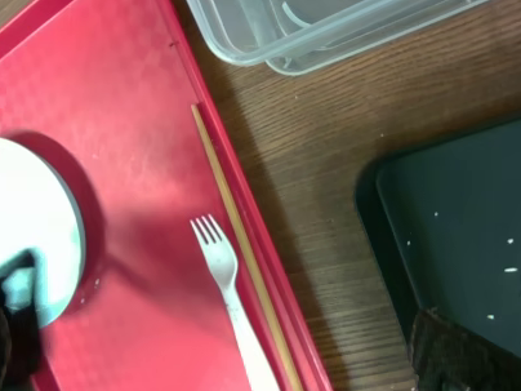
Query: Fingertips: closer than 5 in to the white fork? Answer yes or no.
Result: No
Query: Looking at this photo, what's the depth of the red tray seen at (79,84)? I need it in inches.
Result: 13.8 in
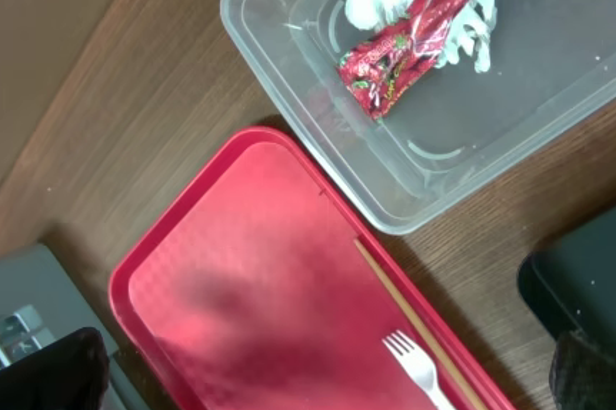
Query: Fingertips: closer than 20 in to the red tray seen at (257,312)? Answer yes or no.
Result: Yes
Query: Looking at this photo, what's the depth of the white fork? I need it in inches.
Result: 14.9 in
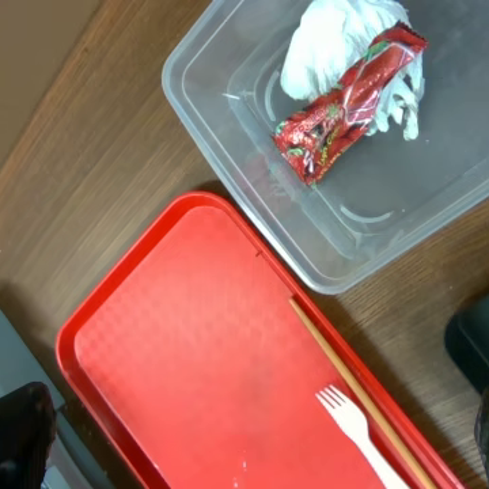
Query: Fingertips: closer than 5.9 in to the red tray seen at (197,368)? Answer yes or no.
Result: No
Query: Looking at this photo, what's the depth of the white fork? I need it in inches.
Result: 15.0 in
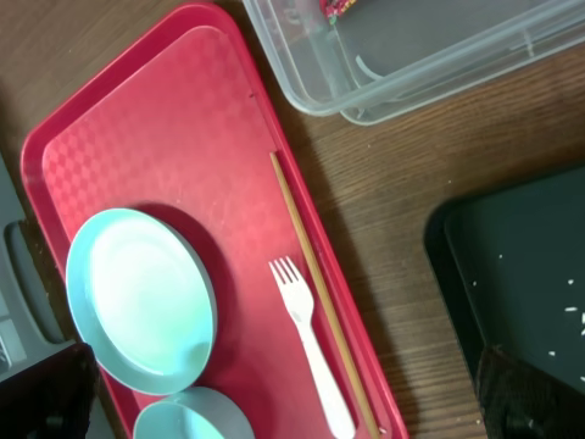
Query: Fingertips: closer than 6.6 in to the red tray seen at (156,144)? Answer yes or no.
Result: No
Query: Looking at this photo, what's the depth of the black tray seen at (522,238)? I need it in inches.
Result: 9.7 in
